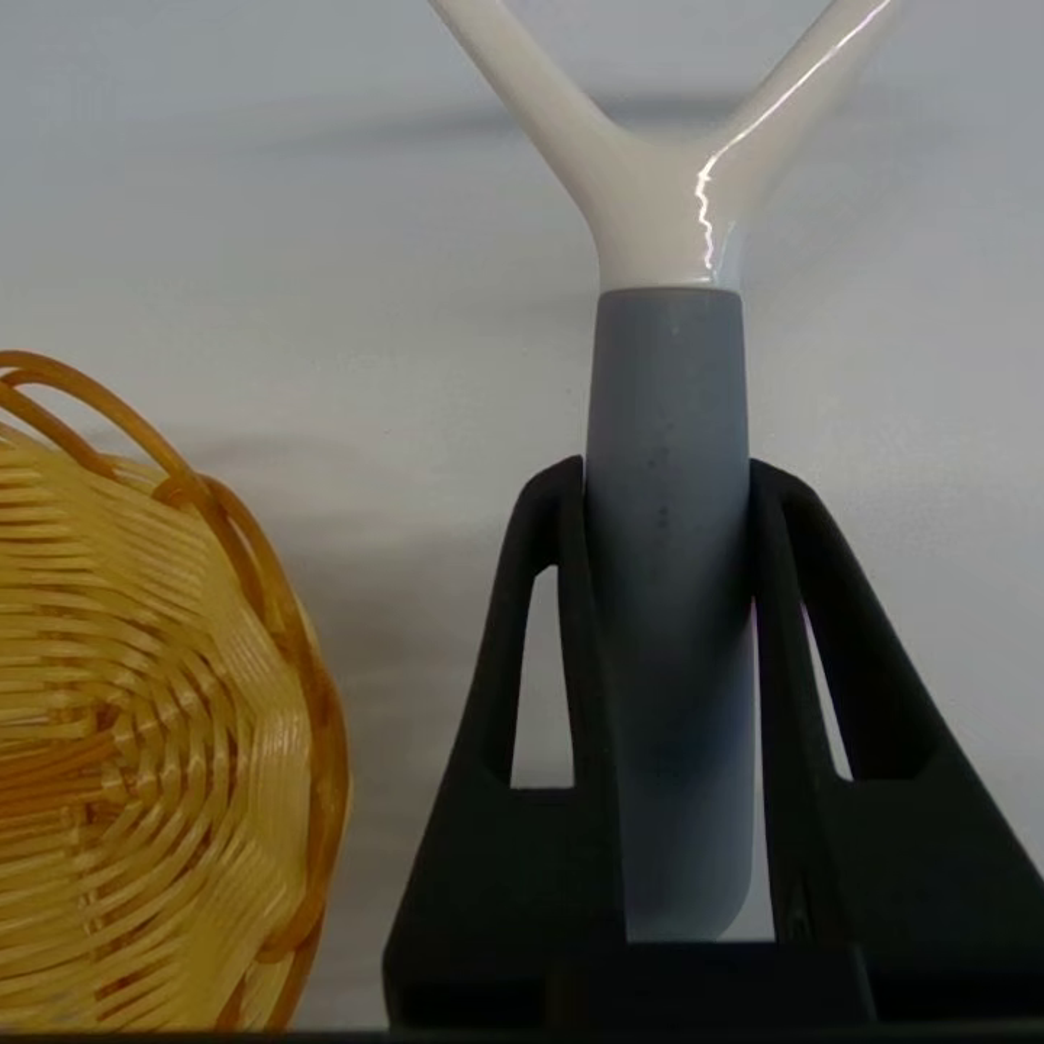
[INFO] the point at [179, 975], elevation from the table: 16mm
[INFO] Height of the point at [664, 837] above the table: 49mm
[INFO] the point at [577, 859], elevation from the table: 91mm
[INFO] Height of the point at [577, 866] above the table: 91mm
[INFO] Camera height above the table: 165mm
